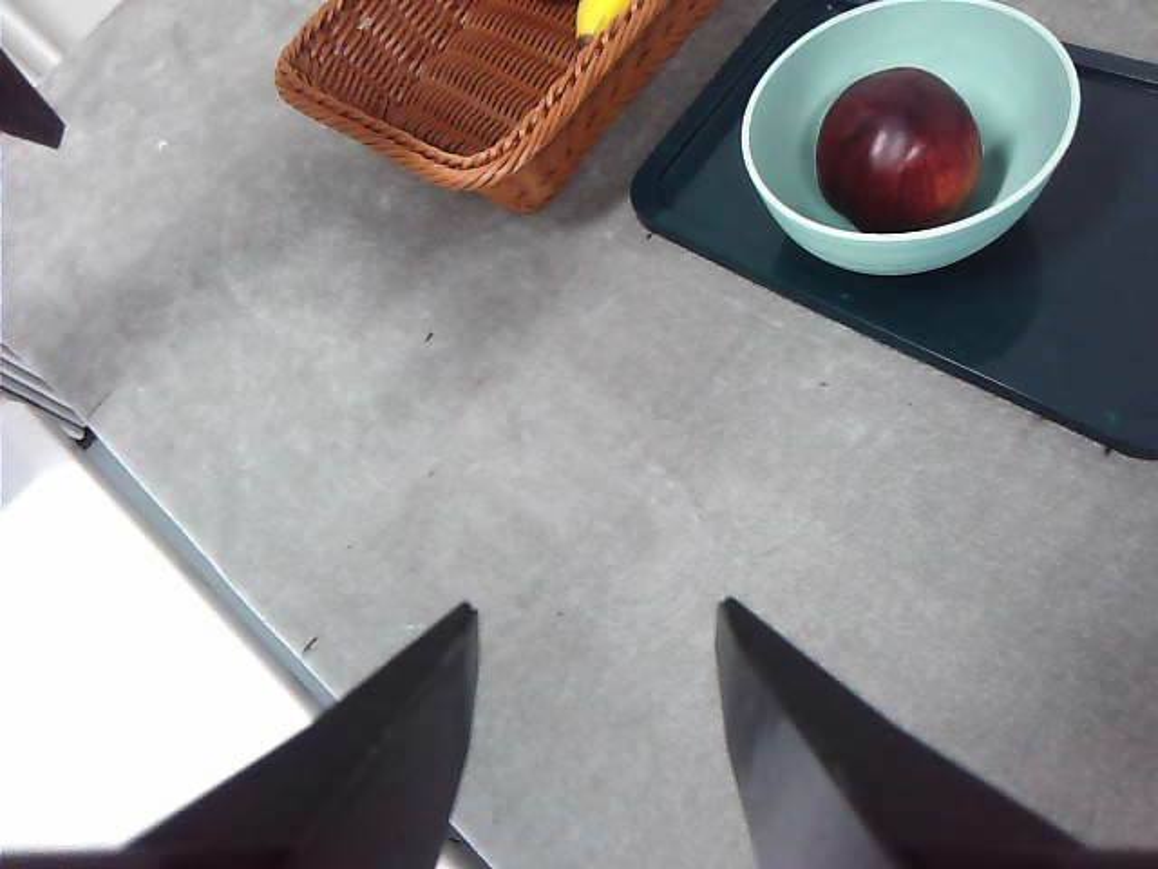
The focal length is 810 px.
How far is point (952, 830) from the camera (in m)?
0.068
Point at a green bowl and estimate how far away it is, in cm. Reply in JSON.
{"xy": [782, 176], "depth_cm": 34.7}
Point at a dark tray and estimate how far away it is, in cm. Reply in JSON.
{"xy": [1066, 308], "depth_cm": 31.4}
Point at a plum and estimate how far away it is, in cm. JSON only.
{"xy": [900, 145], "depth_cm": 30.5}
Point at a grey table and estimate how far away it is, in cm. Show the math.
Pixel: (543, 453)
Opposite edges: (104, 434), (1075, 434)
Span in pixels = 1075 − 104 = 971 px
True span ≈ 47.3 cm
Depth = focal length × true span / span in pixels = 810 × 47.3 / 971 = 39.5 cm
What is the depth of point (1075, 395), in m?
0.299
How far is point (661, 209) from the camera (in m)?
0.395
